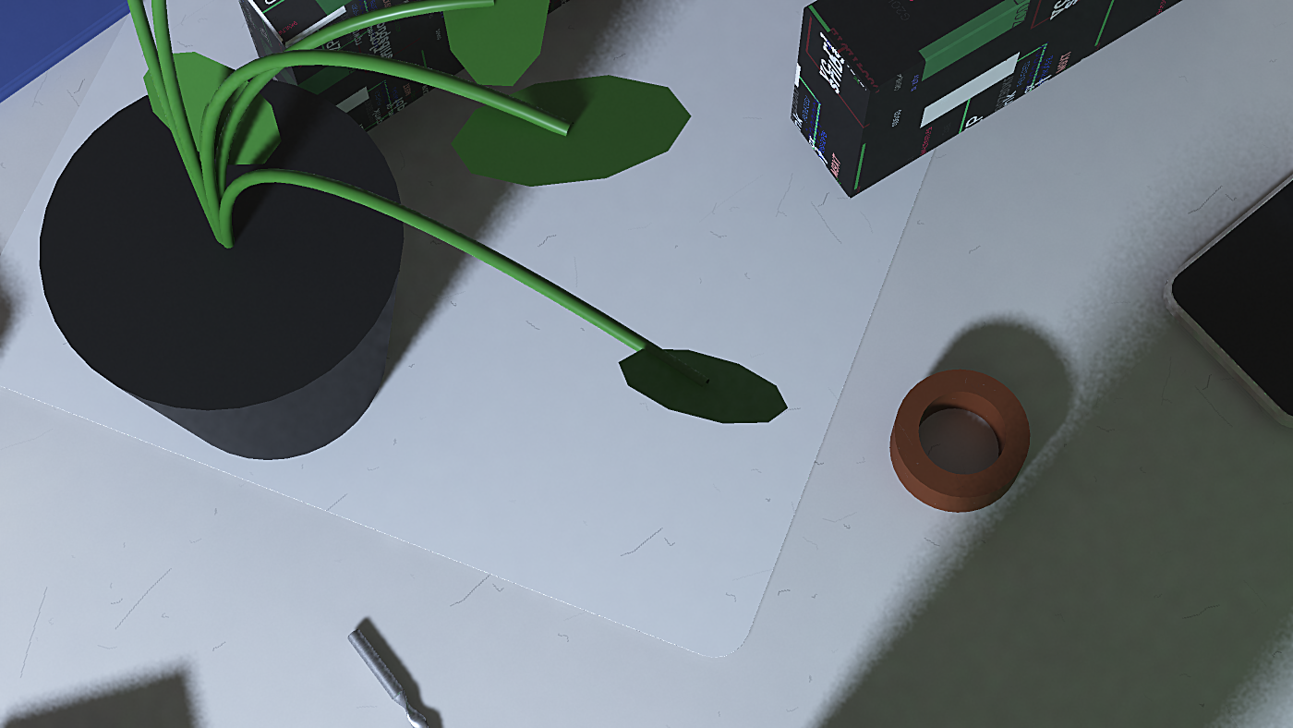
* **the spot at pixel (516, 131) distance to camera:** 53.4 cm
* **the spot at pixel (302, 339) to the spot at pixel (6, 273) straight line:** 18.7 cm
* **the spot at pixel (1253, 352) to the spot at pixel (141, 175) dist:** 41.2 cm
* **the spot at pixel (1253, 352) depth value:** 84.1 cm
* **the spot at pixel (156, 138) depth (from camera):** 76.2 cm
